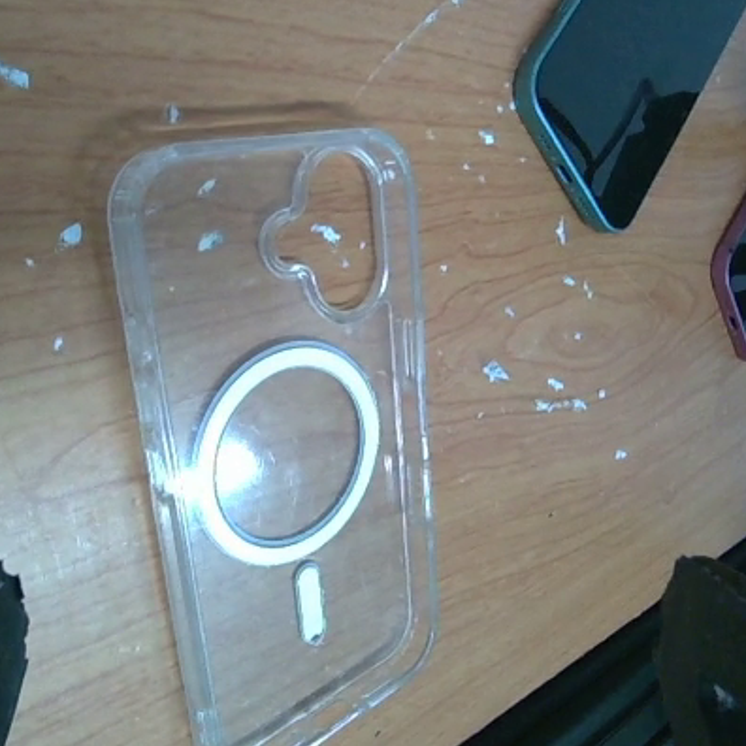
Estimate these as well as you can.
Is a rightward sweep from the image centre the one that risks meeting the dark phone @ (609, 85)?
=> Yes.
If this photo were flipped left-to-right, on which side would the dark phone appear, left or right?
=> Left.
